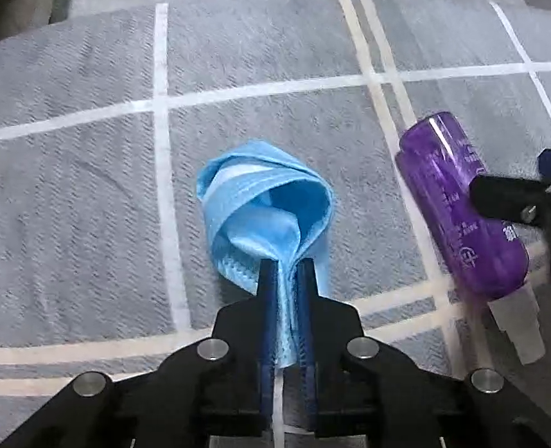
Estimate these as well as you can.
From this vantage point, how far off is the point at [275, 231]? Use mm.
About 122 millimeters
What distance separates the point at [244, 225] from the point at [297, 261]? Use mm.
About 20 millimeters
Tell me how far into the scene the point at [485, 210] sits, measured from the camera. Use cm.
About 14.5 centimeters
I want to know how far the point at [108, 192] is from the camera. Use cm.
About 17.3 centimeters
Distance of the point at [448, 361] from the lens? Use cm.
About 16.3 centimeters
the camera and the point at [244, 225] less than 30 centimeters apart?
Yes
